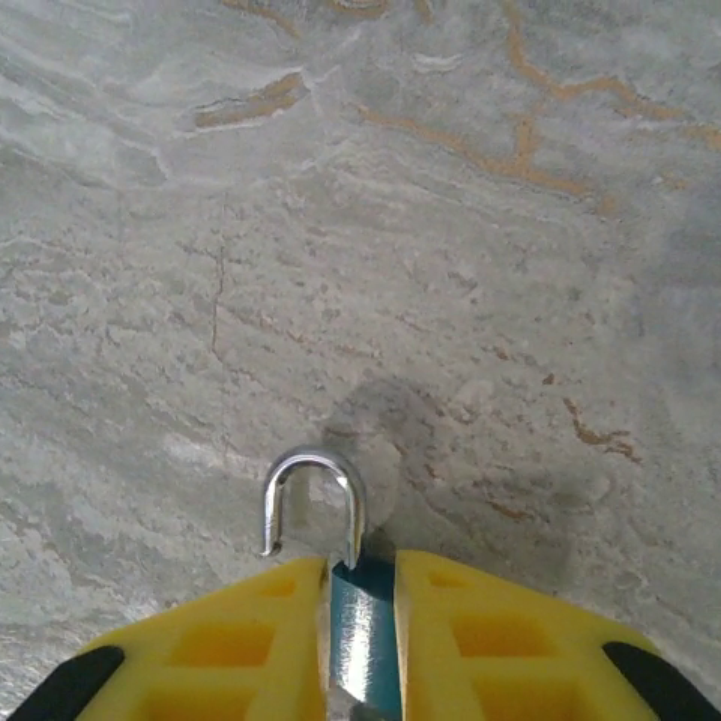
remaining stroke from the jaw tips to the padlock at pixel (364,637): 0.008 meters
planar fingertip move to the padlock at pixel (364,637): 0.000 meters right, 0.022 meters down
